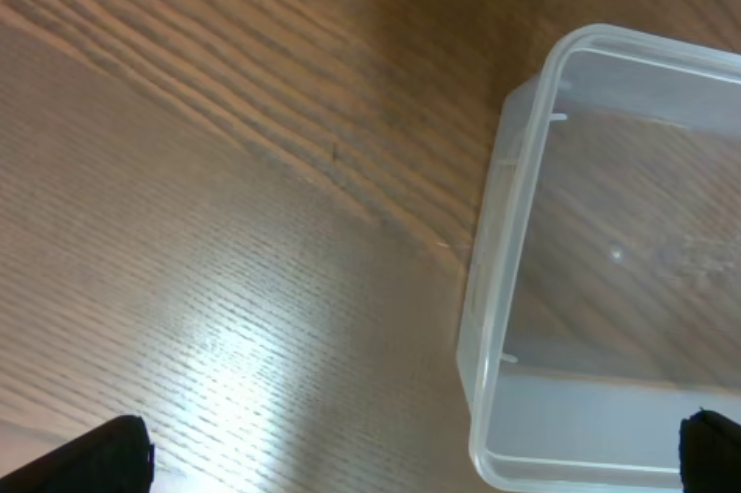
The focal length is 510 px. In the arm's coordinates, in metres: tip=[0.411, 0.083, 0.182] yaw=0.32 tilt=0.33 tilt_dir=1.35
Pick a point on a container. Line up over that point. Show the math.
Container: at (701, 276)
Where the gripper would land: (374, 260)
Gap right in the image ≈ 0.202 m
Gap up in the image ≈ -0.013 m
Image right, in the arm's axes = (cos(yaw), sin(yaw)) = (cos(0.32), sin(0.32)) = (0.949, 0.315)
Image up, in the arm's axes = (-sin(yaw), cos(yaw)) = (-0.315, 0.949)
Move = gap right × image right + gap up × image up = 0.202 × (0.949, 0.315) + (-0.013) × (-0.315, 0.949) = (0.196, 0.051) m
New position = tip + move = (0.411, 0.083) + (0.196, 0.051) = (0.607, 0.134) m
Distance to move = √(0.196² + 0.051²) = 0.203 m
Lined up to begin with (within 0.02 m)? 0.203 ≥ 0.02, so no
